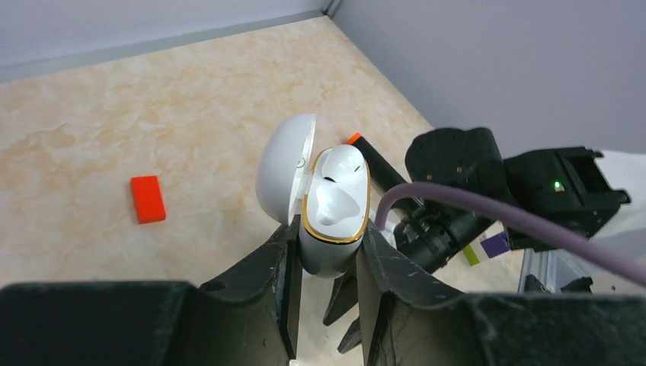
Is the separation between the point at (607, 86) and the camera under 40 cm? No.
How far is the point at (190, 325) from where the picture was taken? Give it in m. 0.041 m.
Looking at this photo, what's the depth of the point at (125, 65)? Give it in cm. 42.8 cm.
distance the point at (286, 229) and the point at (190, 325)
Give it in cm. 8.1 cm.
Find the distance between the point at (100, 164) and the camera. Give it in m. 0.350 m.
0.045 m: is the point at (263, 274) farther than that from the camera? Yes.
